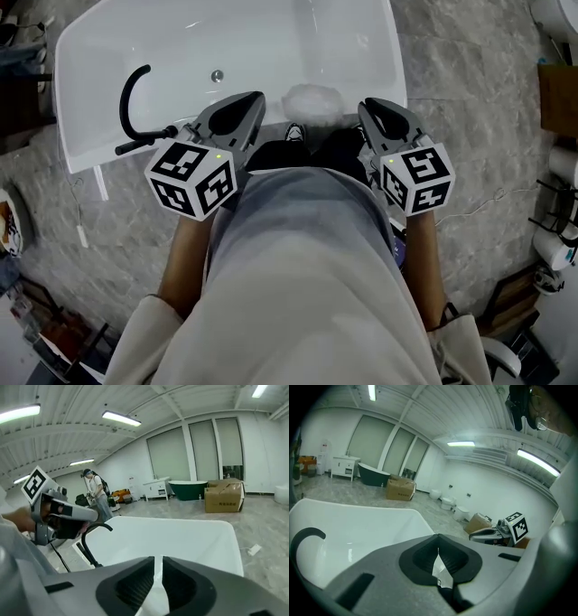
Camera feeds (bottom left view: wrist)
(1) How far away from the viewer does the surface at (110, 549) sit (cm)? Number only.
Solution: 118.5
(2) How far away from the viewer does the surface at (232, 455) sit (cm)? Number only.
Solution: 221.0
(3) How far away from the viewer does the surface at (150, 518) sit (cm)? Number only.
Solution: 102.1
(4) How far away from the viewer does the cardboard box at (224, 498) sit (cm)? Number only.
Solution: 153.0
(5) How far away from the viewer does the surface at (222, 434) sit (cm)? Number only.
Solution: 220.3
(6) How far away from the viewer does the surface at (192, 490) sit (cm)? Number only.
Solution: 275.0
